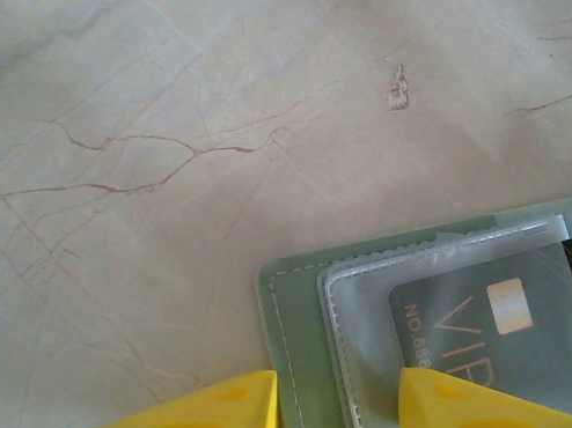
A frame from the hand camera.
What lateral offset do the fingertips have to make up to be aligned with the card @ 481,342?
right: 3.1 cm
how far do the fingers have to go forward to get to the card @ 481,342
0.9 cm
The gripper should point straight at the open wallet @ 288,337. How far must it move in each in-plane direction?
left: 1.1 cm and up: 0.7 cm
From the fingertips, how far forward (along the gripper axis) is the open wallet @ 288,337?
0.9 cm
